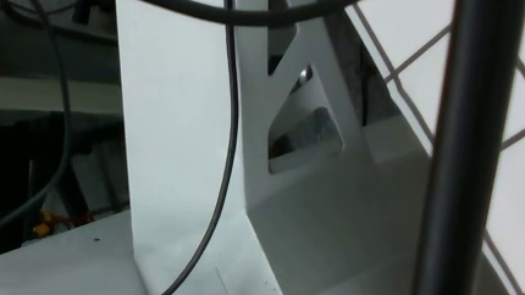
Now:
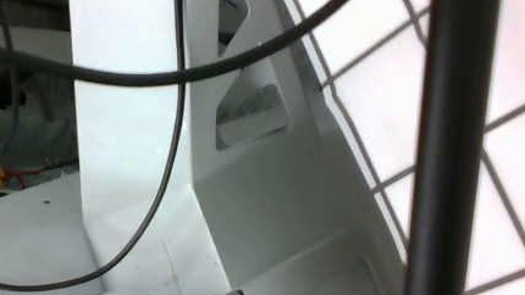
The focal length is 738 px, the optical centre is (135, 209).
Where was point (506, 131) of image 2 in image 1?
out of view
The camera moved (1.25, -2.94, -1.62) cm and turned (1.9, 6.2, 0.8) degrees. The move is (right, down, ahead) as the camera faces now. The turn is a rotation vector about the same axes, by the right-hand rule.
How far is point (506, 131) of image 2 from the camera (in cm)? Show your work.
In image 1: out of view, so can't triangulate
Depth by eye ~ 28.0 cm
